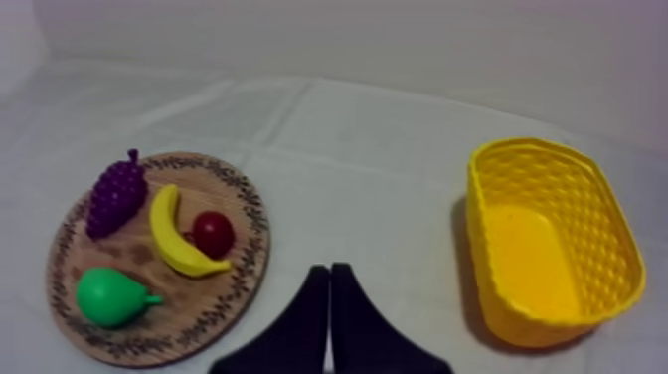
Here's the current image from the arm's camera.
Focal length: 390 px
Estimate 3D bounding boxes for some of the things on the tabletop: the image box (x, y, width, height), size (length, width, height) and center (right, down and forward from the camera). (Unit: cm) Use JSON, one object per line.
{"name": "yellow plastic basket", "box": [467, 138, 178, 209], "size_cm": [22.9, 18.6, 10.6], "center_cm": [22.6, 6.5, 37.3]}

